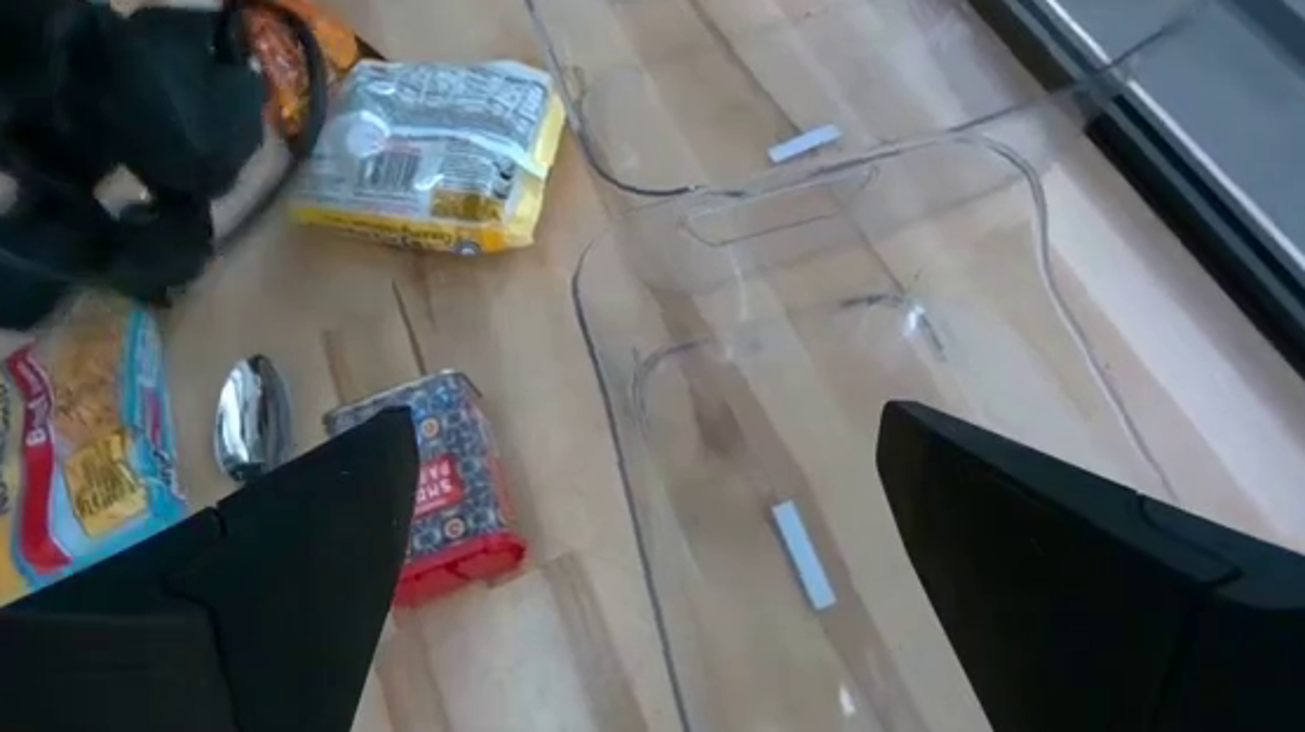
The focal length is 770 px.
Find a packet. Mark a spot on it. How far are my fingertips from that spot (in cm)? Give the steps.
Where the fingertips would meet: pixel (669, 446), depth: about 10.9 cm
Packet: pixel (423, 177), depth: about 37.8 cm
Ahead = object depth - fingertip depth = 37.8 - 10.9 = 26.9 cm
Right of the fingertips: about -9.5 cm
Down from the fingertips: about -8.7 cm
Straight-line distance = sqrt(ahead^2 + right^2 + down^2) = sqrt(26.9^2 + (-9.5)^2 + (-8.7)^2) = 29.8 cm
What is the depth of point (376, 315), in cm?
39.6
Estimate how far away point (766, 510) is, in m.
0.331
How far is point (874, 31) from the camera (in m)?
0.432
